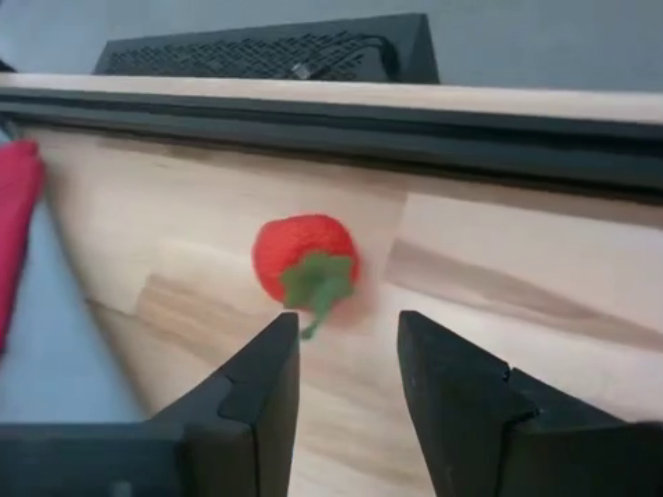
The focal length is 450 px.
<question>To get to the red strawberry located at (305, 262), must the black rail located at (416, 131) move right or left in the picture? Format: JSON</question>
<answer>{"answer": "left"}</answer>
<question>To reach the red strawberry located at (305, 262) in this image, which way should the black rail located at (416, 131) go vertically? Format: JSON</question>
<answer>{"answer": "down"}</answer>
